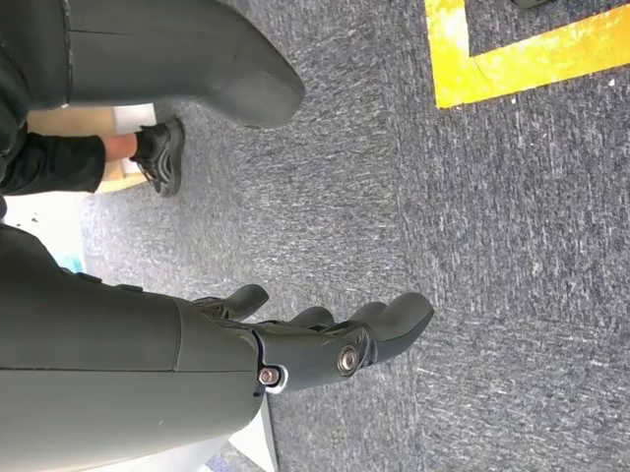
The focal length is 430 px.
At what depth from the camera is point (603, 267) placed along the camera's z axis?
582 millimetres

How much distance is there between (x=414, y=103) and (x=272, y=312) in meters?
0.79

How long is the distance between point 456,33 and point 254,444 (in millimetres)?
1412

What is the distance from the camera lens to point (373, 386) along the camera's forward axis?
3.330 feet

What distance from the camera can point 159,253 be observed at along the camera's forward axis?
2.02 meters

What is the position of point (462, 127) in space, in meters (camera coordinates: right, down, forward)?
(0.240, -0.178, 0.698)

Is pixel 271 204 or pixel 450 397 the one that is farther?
pixel 271 204

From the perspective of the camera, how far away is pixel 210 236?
1538mm

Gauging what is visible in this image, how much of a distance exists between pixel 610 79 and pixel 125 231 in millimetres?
2179

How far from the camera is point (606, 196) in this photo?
56.3 centimetres

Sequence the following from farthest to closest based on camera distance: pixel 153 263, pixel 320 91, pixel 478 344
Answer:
pixel 153 263, pixel 320 91, pixel 478 344

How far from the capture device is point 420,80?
741 millimetres

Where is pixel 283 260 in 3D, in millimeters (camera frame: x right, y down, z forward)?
(-92, 69, 1204)

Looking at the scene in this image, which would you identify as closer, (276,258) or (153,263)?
(276,258)

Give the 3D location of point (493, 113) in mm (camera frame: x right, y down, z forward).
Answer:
(273, -188, 655)

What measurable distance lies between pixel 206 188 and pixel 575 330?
1179 millimetres

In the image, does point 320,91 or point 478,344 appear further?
point 320,91

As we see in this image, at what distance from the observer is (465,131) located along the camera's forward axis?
69.6 cm

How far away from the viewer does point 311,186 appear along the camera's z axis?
103.5 cm

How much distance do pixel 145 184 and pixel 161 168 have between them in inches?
20.71

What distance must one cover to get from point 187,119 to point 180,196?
0.33 meters

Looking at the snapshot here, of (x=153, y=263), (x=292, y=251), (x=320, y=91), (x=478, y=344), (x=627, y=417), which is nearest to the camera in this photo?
(x=627, y=417)

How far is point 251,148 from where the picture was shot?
3.938ft
